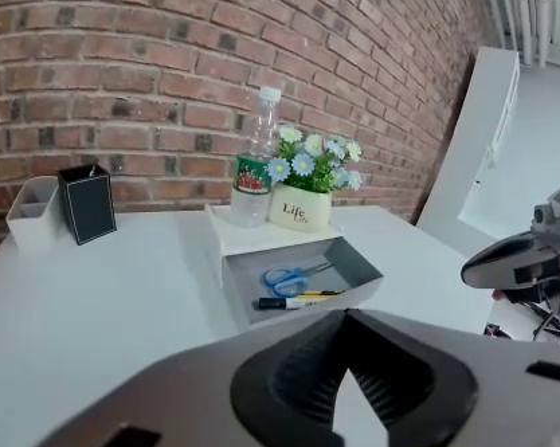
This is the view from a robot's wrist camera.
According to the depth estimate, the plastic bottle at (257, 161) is 30.8 cm from the camera.
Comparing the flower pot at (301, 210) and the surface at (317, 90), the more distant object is the surface at (317, 90).
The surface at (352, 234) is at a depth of 56.5 cm.
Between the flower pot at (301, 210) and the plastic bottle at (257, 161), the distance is 11.4 cm.
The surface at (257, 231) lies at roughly 35.9 cm from the camera.
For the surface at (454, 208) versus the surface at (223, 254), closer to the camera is the surface at (223, 254).
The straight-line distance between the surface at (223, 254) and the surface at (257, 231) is 8.2 cm.
